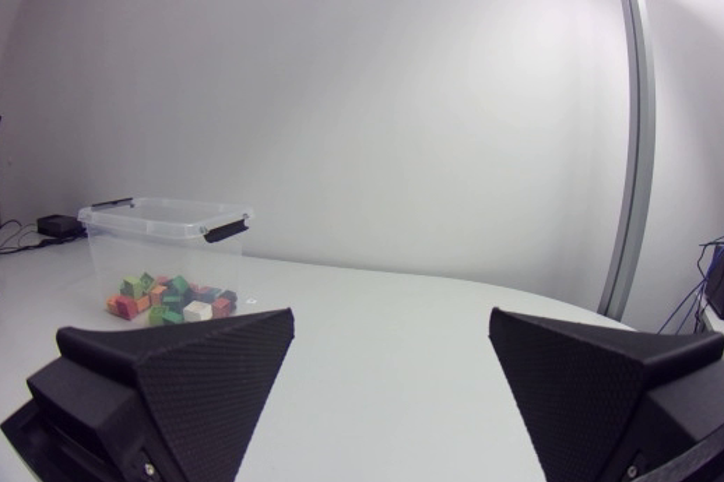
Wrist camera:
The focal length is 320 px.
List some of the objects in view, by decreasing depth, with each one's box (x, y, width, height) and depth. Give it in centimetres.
red cube: [211, 298, 21, 21], 42.7 cm
white cube: [183, 300, 29, 21], 36.4 cm
red cube: [116, 295, 22, 25], 36.1 cm
green cube: [148, 306, 21, 20], 35.6 cm
green cube: [120, 277, 24, 22], 34.8 cm
green cube: [162, 295, 21, 18], 34.5 cm
clear plastic storage box: [78, 198, 175, 128], 32.7 cm

